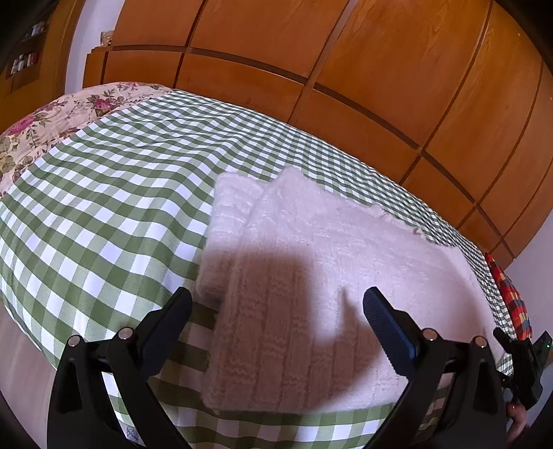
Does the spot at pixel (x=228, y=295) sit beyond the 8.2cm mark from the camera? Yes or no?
yes
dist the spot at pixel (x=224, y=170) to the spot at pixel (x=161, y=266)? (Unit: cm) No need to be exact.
16cm
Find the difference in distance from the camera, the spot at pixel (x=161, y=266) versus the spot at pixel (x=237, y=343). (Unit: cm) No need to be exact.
3cm
